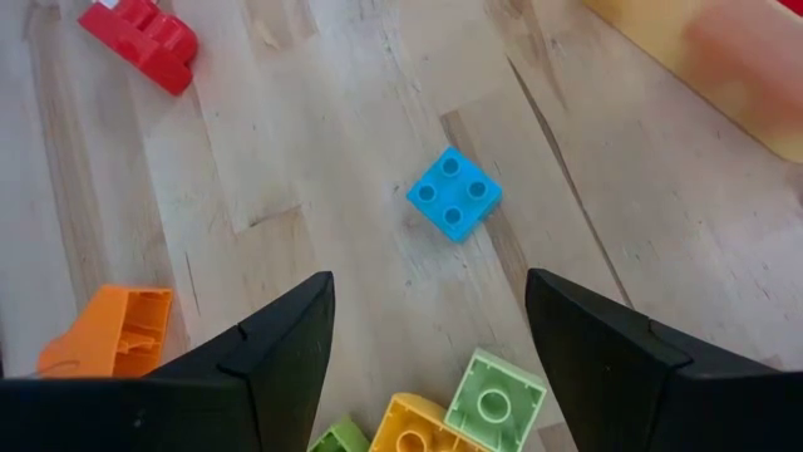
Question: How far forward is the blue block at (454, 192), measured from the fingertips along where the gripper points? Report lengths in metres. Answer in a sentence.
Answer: Looking down the gripper's axis, the fingertips are behind the blue block at (454, 192) by 0.082 m.

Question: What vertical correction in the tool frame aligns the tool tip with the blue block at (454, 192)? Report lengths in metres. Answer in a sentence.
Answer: In the gripper's frame, the blue block at (454, 192)'s up/down displacement from the approach line is 0.004 m up.

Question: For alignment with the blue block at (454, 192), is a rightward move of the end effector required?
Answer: yes

